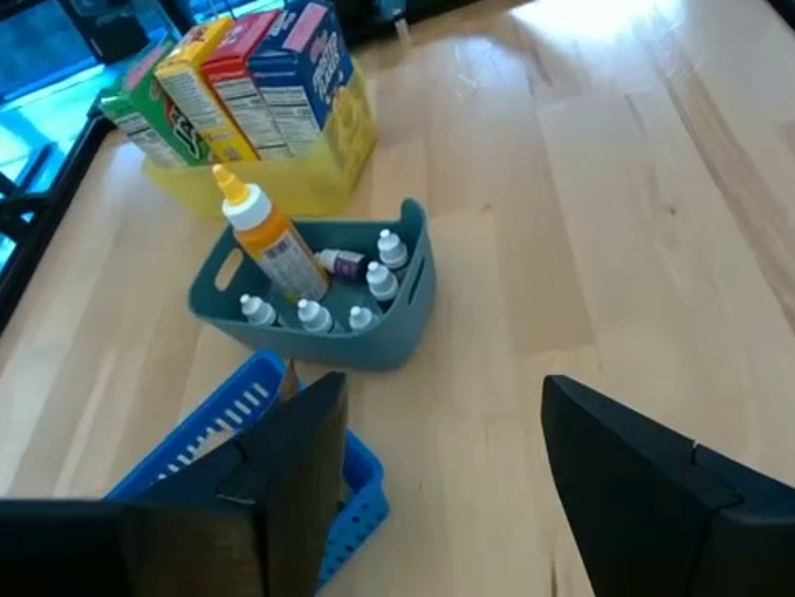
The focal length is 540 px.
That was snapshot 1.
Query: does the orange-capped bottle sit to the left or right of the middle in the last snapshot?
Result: Left
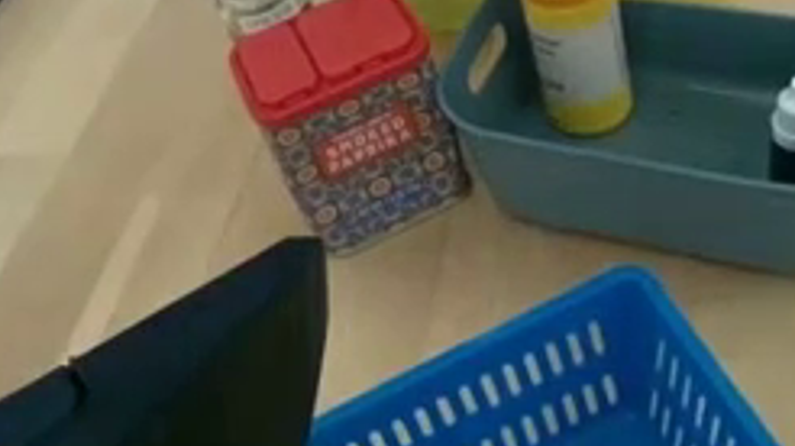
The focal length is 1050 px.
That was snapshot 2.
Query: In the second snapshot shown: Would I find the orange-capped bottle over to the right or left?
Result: Right
